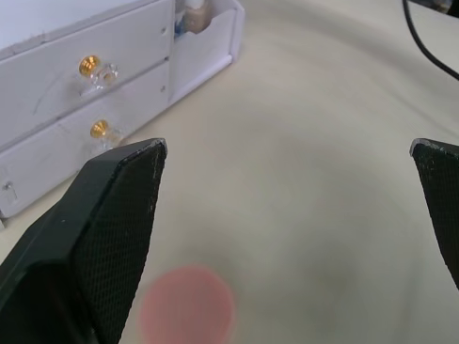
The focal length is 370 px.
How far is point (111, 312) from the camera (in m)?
0.066
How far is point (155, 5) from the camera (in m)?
0.265
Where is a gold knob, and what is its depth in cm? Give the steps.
Pixel: (87, 66)
Opposite edges: (81, 74), (95, 56)
Span in pixels = sqrt((95 - 81)^2 + (74 - 56)^2) = 23 px
Actual span: about 1.4 cm
Distance = focal length * actual span / span in pixels = 370 * 1.4 / 23 = 22.5 cm
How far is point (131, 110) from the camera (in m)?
0.283
